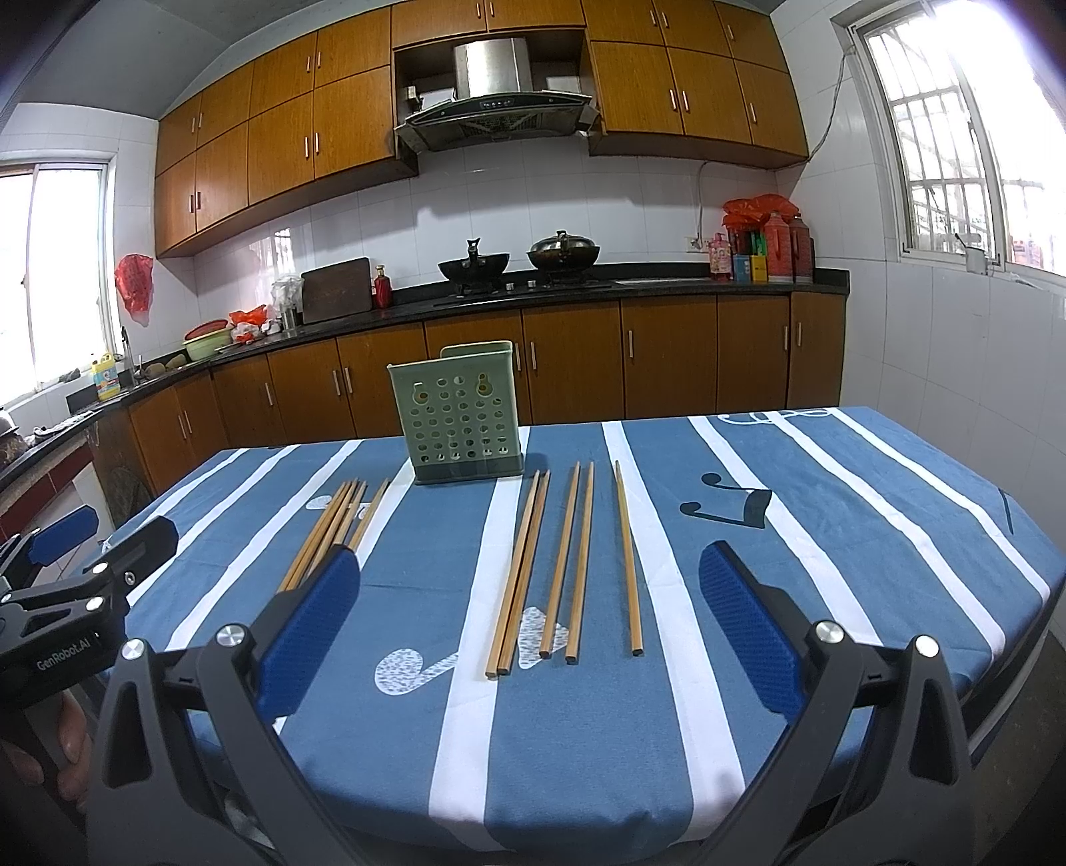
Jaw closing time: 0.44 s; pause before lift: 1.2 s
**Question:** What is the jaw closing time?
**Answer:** 0.44 s

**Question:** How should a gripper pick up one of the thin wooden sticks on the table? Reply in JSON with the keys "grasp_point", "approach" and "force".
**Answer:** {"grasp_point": "near the middle of the stick", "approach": "from above, with the jaws closing across its thin width", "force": "light but firm enough to stop it rolling or slipping"}

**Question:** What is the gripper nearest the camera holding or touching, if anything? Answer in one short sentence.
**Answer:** It isn't holding anything, as its jaws are open and empty.

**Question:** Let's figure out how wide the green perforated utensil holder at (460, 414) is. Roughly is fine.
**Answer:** 13cm

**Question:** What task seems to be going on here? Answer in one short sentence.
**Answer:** Chopsticks seem to be being sorted and put into a holder.

